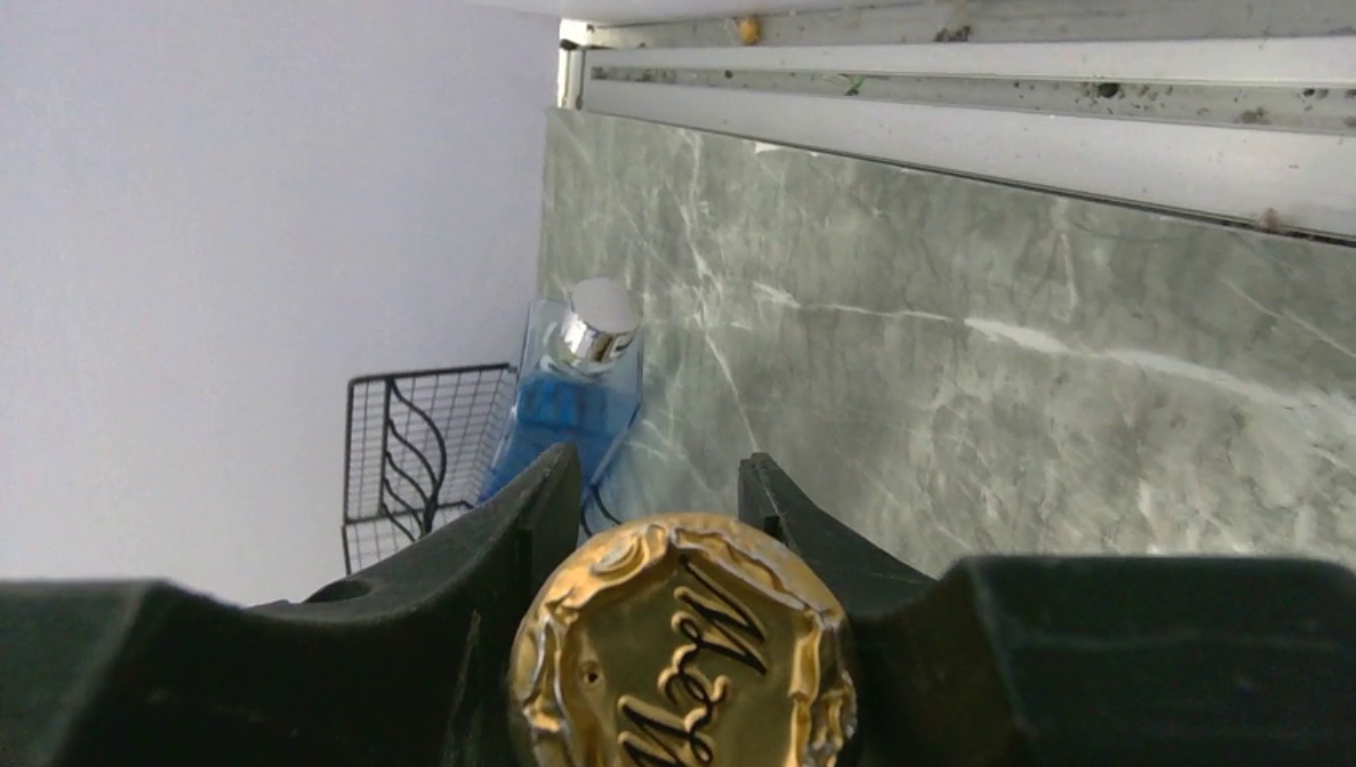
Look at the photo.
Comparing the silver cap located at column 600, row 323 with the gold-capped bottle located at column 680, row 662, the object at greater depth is the silver cap.
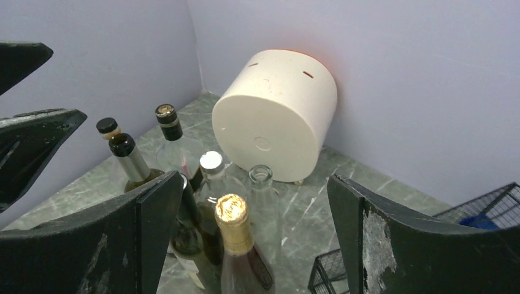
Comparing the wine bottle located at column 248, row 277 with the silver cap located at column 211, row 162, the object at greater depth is the silver cap.
